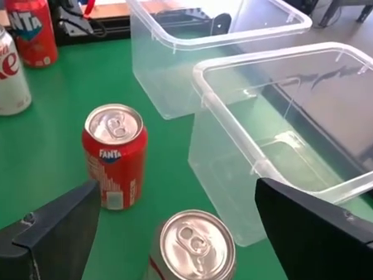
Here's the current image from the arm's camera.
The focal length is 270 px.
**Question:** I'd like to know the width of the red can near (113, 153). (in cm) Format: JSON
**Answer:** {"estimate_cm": 5.9}

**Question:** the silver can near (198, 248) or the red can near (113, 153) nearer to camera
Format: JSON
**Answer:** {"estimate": "silver can"}

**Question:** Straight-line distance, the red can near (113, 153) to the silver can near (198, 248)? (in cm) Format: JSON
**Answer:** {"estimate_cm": 11.1}

